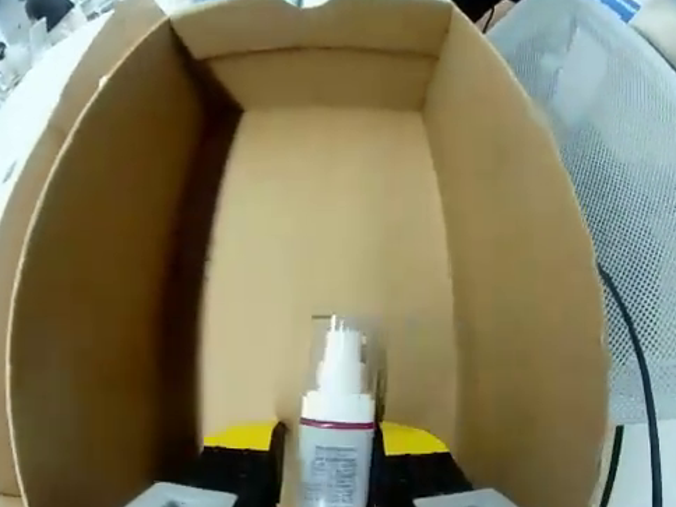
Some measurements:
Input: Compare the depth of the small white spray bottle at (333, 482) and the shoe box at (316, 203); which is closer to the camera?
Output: The small white spray bottle
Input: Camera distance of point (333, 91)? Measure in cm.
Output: Around 17.0 centimeters
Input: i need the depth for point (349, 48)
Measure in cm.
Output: Around 13.8 centimeters
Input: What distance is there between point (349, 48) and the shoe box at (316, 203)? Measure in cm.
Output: Around 9.4 centimeters
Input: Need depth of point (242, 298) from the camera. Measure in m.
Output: Around 0.134 meters
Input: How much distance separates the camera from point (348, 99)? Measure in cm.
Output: Around 17.6 centimeters
